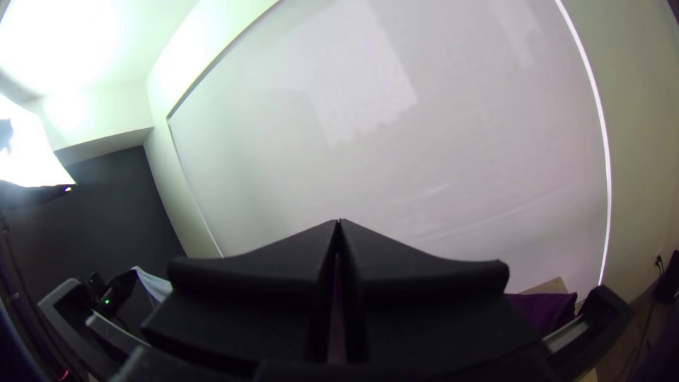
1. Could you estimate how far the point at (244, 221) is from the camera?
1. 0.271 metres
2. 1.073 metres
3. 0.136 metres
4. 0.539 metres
2.
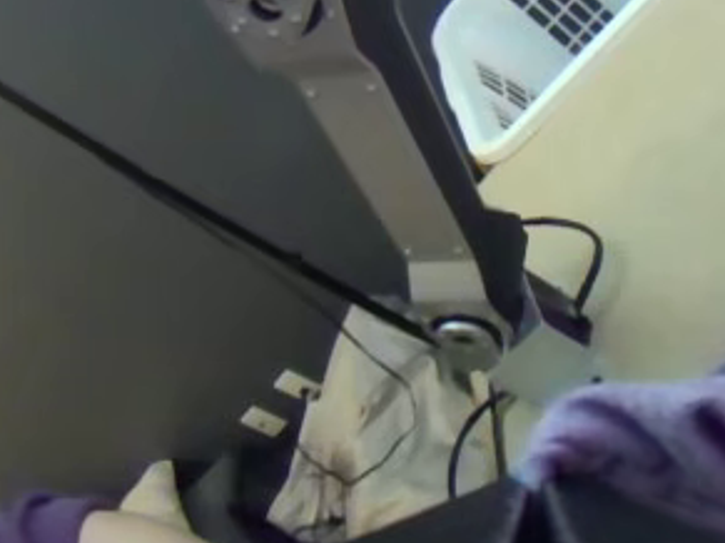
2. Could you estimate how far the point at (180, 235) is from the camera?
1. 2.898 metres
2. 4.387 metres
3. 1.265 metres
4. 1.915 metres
4.
